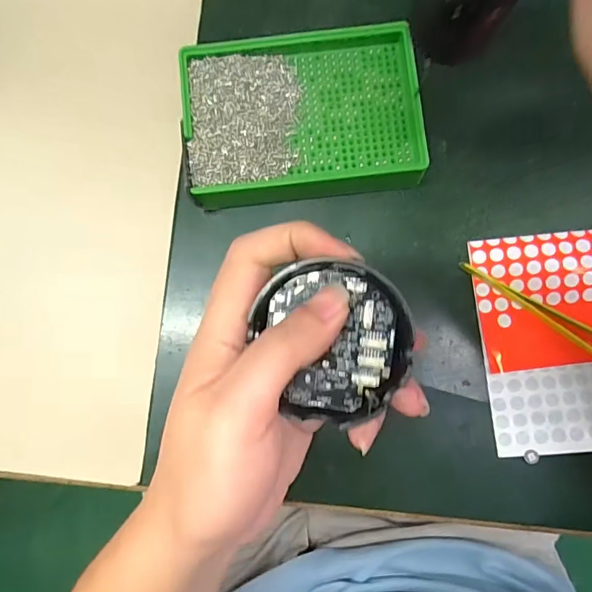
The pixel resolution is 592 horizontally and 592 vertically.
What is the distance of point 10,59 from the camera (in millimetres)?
320

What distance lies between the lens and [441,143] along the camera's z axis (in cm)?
28.0

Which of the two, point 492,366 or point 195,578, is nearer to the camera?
point 195,578

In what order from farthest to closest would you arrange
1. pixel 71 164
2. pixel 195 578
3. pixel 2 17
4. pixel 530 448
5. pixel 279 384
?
pixel 71 164, pixel 2 17, pixel 530 448, pixel 195 578, pixel 279 384

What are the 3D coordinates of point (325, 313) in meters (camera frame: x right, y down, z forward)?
(0.012, 0.007, 0.185)

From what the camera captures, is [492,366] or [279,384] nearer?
[279,384]

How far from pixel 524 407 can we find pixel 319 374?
0.14 m

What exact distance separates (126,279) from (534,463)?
362mm

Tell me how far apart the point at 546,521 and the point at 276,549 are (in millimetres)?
214

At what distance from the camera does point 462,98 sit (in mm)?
271

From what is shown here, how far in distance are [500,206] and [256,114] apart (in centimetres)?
15.8

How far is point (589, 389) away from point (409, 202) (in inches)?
6.00

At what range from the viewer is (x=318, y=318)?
184 mm

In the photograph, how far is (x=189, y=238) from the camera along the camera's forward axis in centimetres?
28.5

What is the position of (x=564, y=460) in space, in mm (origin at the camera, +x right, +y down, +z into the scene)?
(155, 95, 258)

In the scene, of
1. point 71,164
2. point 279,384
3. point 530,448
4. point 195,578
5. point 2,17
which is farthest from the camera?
point 71,164

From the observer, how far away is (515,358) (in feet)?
0.88

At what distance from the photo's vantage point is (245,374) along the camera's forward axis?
0.17 meters

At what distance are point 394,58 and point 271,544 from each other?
14.82 inches

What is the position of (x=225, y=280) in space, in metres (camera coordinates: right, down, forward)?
(-0.031, -0.007, 0.194)

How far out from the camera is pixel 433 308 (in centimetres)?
27.3

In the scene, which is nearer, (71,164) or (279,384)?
(279,384)

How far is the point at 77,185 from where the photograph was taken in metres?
0.39
